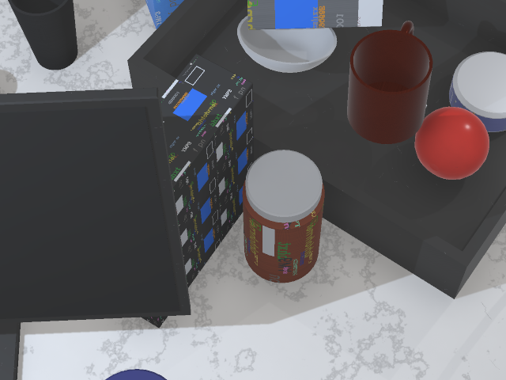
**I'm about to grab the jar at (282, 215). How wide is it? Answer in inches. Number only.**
2.8

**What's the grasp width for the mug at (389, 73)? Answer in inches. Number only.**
3.0

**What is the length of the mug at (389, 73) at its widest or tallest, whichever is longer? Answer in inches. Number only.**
4.4

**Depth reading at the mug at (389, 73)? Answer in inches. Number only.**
43.3

